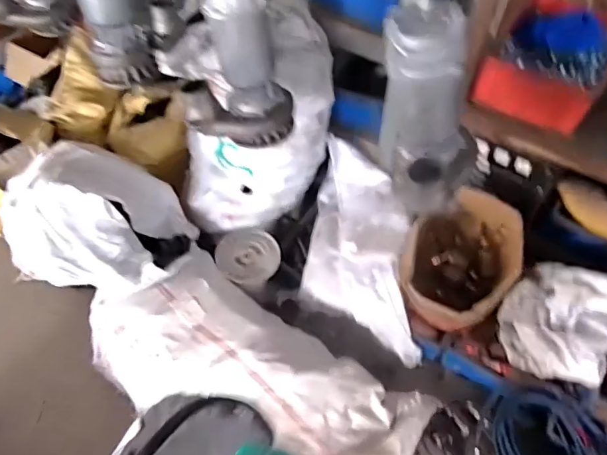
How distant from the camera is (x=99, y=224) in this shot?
4.229ft

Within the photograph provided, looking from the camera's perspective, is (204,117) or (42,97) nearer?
(204,117)

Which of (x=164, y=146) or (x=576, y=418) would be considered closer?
(x=576, y=418)

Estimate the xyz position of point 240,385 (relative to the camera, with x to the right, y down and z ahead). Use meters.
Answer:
(-0.166, 0.414, 1.254)

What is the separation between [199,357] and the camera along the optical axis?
1.29 m

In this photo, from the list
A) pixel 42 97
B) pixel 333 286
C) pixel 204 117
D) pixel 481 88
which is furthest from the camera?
pixel 42 97

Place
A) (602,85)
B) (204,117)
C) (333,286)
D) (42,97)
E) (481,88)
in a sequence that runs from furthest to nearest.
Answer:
(42,97), (333,286), (481,88), (602,85), (204,117)

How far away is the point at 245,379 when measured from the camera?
1.26 meters

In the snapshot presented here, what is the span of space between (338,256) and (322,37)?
25.63 inches

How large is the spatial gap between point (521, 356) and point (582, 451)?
0.26 m

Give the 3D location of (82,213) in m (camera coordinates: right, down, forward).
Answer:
(-0.596, -0.038, 1.281)

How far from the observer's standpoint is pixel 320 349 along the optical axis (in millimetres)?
1370

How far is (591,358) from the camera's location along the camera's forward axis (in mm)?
1164

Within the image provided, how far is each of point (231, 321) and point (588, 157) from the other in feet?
3.70

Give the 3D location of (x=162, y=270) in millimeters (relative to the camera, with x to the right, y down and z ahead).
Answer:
(-410, 126, 1380)

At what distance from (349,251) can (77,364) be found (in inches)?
42.08

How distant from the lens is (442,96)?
82.5 cm

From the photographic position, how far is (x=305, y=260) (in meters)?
1.59

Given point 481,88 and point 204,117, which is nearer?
point 204,117

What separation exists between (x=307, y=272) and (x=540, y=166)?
0.76 m

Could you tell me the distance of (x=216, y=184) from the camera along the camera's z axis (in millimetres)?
1518

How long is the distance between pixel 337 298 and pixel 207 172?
57.0 centimetres

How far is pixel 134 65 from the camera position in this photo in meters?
1.24
